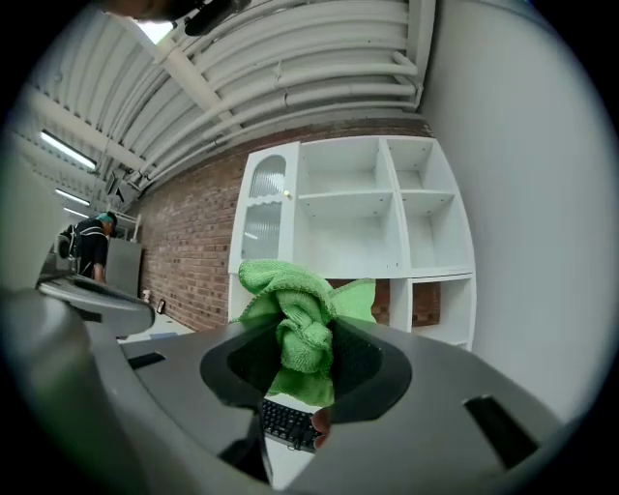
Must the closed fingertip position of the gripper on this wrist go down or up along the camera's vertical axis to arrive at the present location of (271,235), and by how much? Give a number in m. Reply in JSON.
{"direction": "up", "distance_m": 0.094}

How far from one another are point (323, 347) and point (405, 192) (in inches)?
24.49

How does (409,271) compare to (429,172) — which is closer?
(409,271)

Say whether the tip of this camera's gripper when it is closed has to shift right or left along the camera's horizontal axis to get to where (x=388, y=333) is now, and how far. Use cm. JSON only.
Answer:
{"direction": "right", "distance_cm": 5.1}

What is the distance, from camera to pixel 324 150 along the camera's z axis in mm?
686

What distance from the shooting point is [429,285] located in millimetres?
633

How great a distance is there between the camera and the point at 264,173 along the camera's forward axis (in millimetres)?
665

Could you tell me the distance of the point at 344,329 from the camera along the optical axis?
0.270ft

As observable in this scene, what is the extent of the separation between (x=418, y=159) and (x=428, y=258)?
55.0 cm

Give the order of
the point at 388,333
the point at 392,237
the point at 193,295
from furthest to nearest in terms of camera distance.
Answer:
the point at 193,295, the point at 392,237, the point at 388,333

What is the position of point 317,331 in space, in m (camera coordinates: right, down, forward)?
(0.006, 0.058, 0.090)

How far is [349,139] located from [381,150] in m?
0.16

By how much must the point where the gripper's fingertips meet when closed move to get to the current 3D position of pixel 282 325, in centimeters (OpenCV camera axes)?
(-1.1, 0.0, -1.7)

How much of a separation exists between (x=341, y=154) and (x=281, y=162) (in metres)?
0.32

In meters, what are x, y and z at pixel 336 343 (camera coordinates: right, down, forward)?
(0.019, 0.069, 0.090)

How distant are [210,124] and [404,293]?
1967 mm

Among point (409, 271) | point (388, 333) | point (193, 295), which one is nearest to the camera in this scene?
point (388, 333)

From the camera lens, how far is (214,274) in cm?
100.4

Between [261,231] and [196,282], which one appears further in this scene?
[196,282]

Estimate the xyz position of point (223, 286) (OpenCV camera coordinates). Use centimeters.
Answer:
(-62.5, 30.2, 95.8)

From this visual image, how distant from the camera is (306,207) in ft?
2.22

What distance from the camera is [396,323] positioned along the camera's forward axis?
1.700 feet

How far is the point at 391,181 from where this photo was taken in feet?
1.72

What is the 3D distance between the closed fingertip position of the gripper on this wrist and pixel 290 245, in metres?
0.45

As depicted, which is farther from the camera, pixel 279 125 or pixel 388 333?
pixel 279 125

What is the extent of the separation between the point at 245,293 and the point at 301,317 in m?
0.68

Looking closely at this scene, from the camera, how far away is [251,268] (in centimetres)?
10.4
